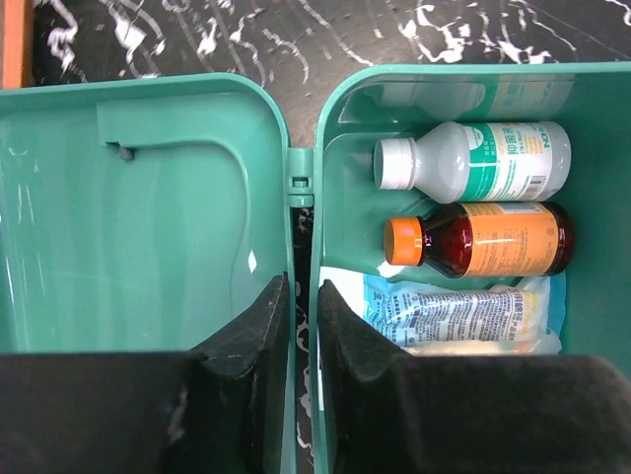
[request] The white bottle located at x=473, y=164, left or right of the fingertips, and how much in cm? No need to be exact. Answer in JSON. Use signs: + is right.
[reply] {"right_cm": 9}
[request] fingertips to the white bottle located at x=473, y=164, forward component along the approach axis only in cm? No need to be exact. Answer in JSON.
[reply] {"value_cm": 7}
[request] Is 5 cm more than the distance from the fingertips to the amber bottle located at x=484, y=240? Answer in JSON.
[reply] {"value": false}
